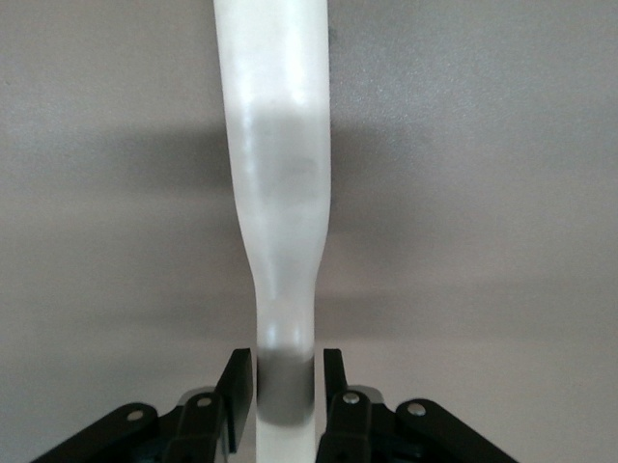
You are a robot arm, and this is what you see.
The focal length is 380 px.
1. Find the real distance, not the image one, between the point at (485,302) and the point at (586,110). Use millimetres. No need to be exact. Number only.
103
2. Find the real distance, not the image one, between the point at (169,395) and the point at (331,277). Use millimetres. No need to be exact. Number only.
127
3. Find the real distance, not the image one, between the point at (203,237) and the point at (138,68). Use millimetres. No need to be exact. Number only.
87
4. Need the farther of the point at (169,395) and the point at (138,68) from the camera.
point at (169,395)
